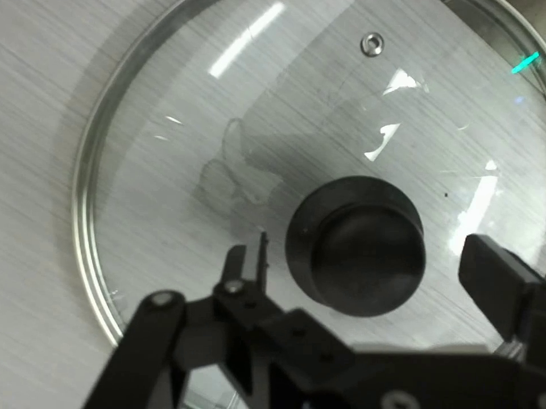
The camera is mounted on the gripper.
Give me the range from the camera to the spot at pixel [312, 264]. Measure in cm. 16.7 centimetres.
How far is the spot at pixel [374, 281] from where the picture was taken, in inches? 6.4 inches.
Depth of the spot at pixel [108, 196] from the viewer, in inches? 8.0 inches.
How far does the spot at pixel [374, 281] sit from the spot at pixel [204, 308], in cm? 7.5 centimetres.
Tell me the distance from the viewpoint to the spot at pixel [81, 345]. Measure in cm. 21.9 centimetres.
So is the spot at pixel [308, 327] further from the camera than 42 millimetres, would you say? Yes.
